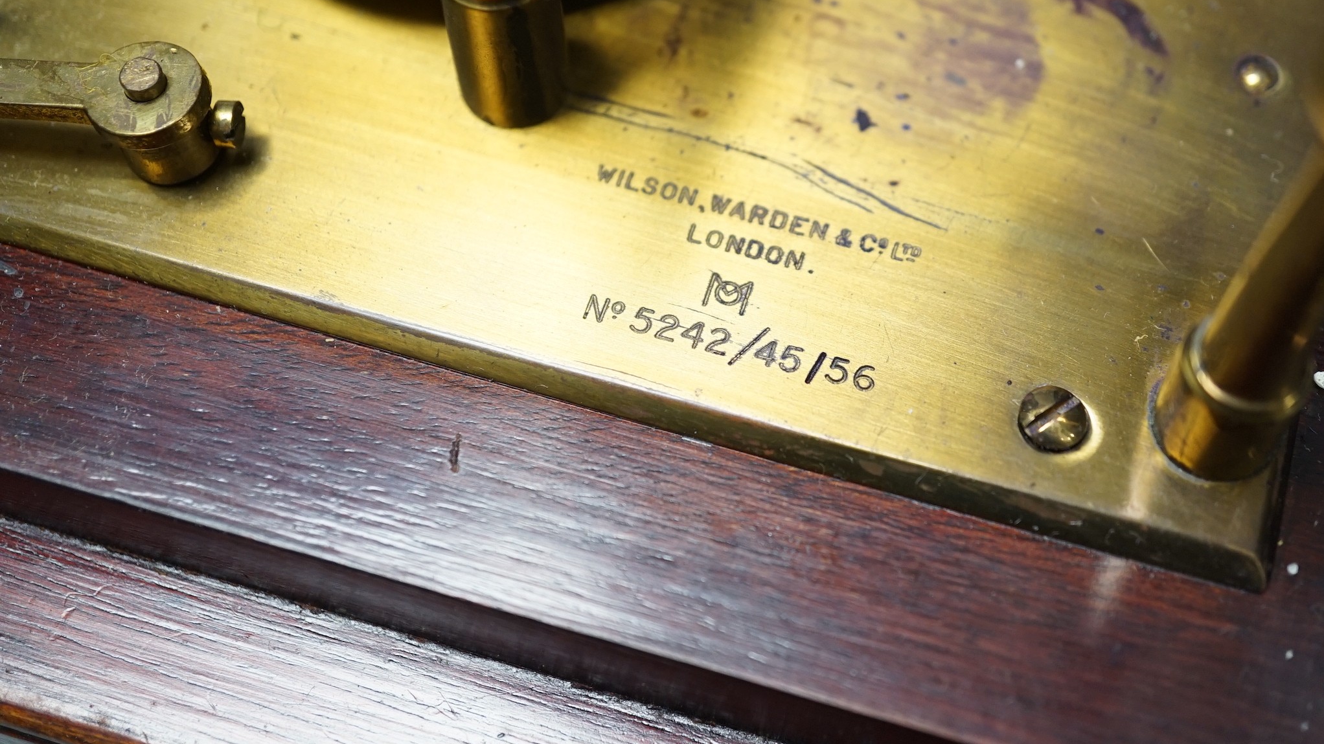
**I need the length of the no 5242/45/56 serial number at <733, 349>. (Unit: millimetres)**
30mm

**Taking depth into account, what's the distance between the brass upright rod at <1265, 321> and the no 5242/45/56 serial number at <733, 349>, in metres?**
0.054m

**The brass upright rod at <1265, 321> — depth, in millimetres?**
188mm

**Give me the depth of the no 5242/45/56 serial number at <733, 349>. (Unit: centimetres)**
21.1cm

